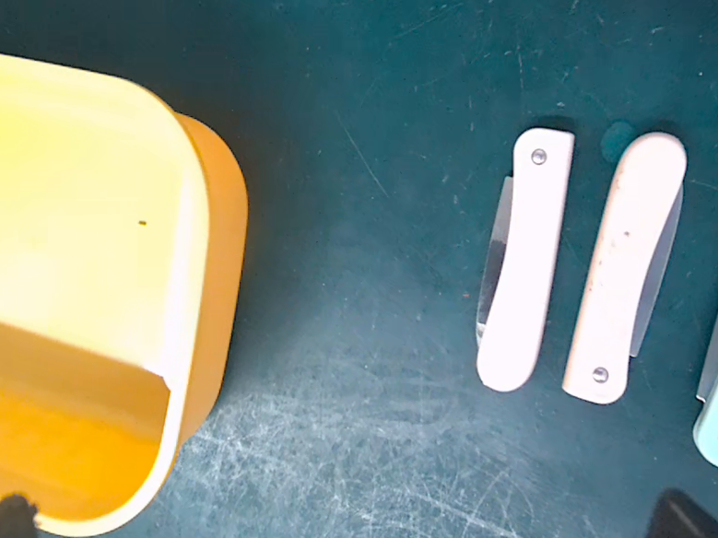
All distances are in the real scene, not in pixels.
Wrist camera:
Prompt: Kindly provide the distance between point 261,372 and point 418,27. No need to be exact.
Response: 16 centimeters

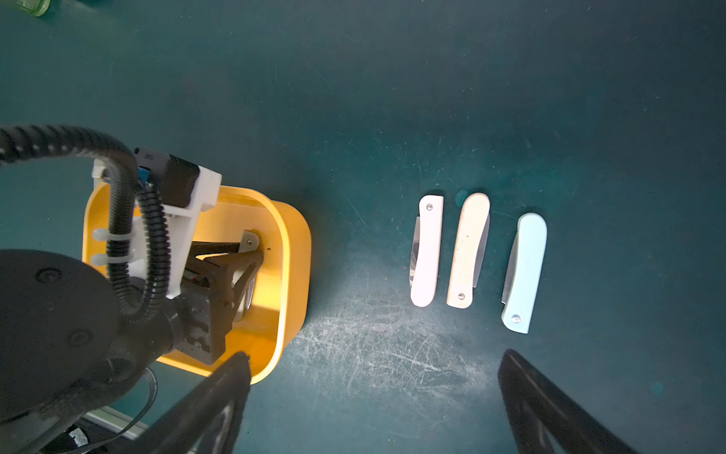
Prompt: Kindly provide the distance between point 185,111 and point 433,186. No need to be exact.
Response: 32 centimeters

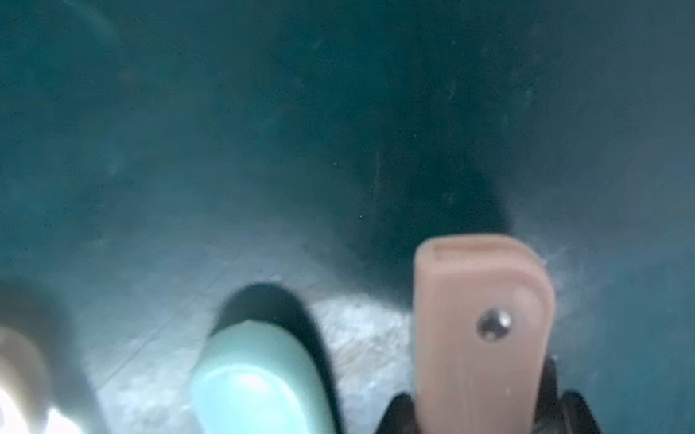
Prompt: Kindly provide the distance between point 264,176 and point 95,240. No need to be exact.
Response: 3 centimeters

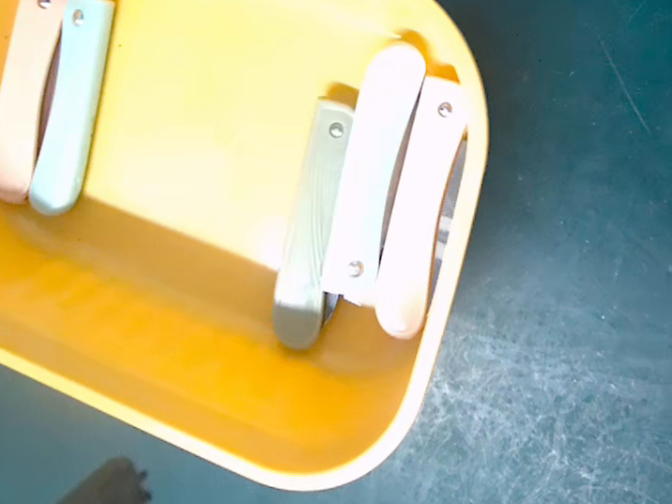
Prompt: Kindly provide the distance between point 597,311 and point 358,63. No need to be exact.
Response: 13 centimeters

